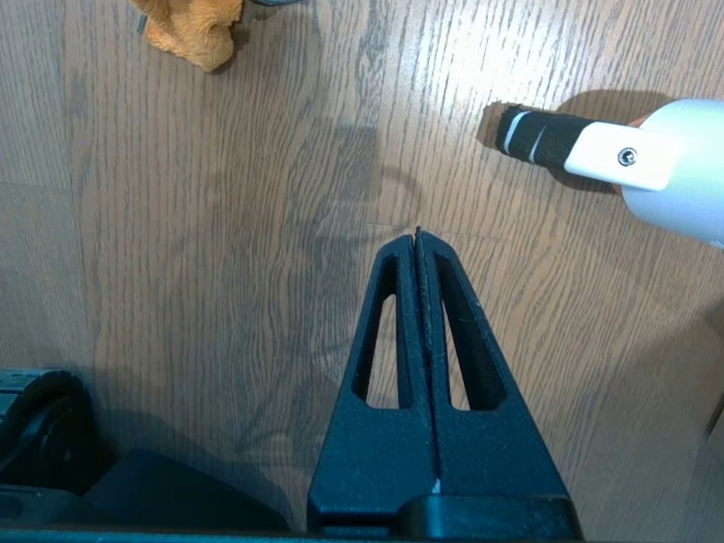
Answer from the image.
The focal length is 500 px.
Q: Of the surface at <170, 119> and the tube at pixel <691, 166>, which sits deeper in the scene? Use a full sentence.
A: Between the surface at <170, 119> and the tube at pixel <691, 166>, the greater distance from the camera belongs to the surface at <170, 119>.
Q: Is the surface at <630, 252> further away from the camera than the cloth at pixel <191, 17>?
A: yes
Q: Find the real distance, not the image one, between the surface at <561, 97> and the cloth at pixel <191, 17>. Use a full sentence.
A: The Euclidean distance from the surface at <561, 97> to the cloth at pixel <191, 17> measures 10.2 in.
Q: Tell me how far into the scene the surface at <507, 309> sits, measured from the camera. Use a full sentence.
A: Seen from the camera, the surface at <507, 309> lies at a depth of 16.8 in.
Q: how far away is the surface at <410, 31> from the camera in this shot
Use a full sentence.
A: The photo places the surface at <410, 31> at a depth of 14.0 in.
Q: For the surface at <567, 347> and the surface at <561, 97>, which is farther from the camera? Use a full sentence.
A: Between the surface at <567, 347> and the surface at <561, 97>, the one lying at greater depth is the surface at <567, 347>.
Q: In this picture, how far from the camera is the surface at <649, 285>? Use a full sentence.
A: From the lens, the surface at <649, 285> is about 16.1 in away.
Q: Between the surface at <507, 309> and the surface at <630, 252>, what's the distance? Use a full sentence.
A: The real-world distance between the surface at <507, 309> and the surface at <630, 252> is approximately 4.2 in.
